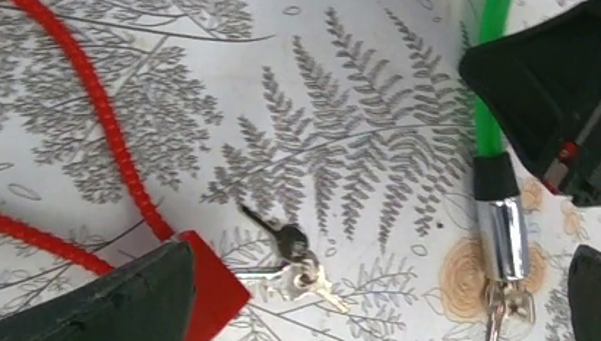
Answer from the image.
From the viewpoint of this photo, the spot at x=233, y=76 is 231mm away.
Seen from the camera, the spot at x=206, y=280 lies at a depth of 208mm.
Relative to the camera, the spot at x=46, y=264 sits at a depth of 203mm.
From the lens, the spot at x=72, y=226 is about 206mm away.
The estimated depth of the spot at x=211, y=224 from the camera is 228mm.
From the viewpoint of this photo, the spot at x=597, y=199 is 208mm away.
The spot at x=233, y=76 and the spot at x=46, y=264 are 87mm apart.
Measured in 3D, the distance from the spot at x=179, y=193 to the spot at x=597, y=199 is 145mm.
